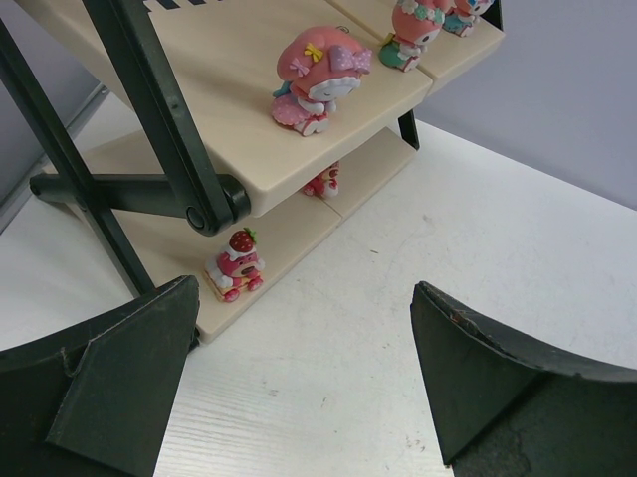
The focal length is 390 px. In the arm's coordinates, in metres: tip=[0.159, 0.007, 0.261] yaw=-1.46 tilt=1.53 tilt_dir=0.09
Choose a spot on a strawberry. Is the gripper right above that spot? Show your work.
Strawberry: at (244, 238)
Spot straight below the gripper: (210, 422)
Gap right in the image ≈ -0.005 m, after correcting for the viewing angle (in raw pixels, the point is right of the landing spot)
Gap up in the image ≈ 0.140 m
Image right, in the arm's axes = (cos(yaw), sin(yaw)) = (cos(-1.46), sin(-1.46)) = (0.111, -0.994)
Image up, in the arm's axes = (-sin(yaw), cos(yaw)) = (0.994, 0.111)
Move = gap right × image right + gap up × image up = -0.005 × (0.111, -0.994) + 0.140 × (0.994, 0.111) = (0.139, 0.021) m
New position = tip + move = (0.159, 0.007) + (0.139, 0.021) = (0.298, 0.028) m
Length of the move = √(0.139² + 0.021²) = 0.141 m
Lined up (within 0.02 m)? 0.141 ≥ 0.02, so no
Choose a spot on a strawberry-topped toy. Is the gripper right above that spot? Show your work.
Strawberry-topped toy: at (233, 272)
Spot straight below the gripper: (210, 422)
Gap right in the image ≈ -0.007 m, after correcting for the viewing angle (in raw pixels, the point is right of the landing spot)
Gap up in the image ≈ 0.114 m
Image right, in the arm's axes = (cos(yaw), sin(yaw)) = (cos(-1.46), sin(-1.46)) = (0.111, -0.994)
Image up, in the arm's axes = (-sin(yaw), cos(yaw)) = (0.994, 0.111)
Move = gap right × image right + gap up × image up = -0.007 × (0.111, -0.994) + 0.114 × (0.994, 0.111) = (0.113, 0.020) m
New position = tip + move = (0.159, 0.007) + (0.113, 0.020) = (0.272, 0.027) m
Length of the move = √(0.113² + 0.020²) = 0.115 m
Lined up (within 0.02 m)? 0.115 ≥ 0.02, so no
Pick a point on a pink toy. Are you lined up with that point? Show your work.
Pink toy: at (321, 67)
Spot straight below the gripper: (210, 422)
Gap right in the image ≈ -0.007 m, after correcting for the viewing angle (in raw pixels, the point is right of the landing spot)
Gap up in the image ≈ 0.095 m
Image right, in the arm's axes = (cos(yaw), sin(yaw)) = (cos(-1.46), sin(-1.46)) = (0.111, -0.994)
Image up, in the arm's axes = (-sin(yaw), cos(yaw)) = (0.994, 0.111)
Move = gap right × image right + gap up × image up = -0.007 × (0.111, -0.994) + 0.095 × (0.994, 0.111) = (0.094, 0.018) m
New position = tip + move = (0.159, 0.007) + (0.094, 0.018) = (0.253, 0.025) m
Length of the move = √(0.094² + 0.018²) = 0.096 m
Lined up (within 0.02 m)? 0.096 ≥ 0.02, so no
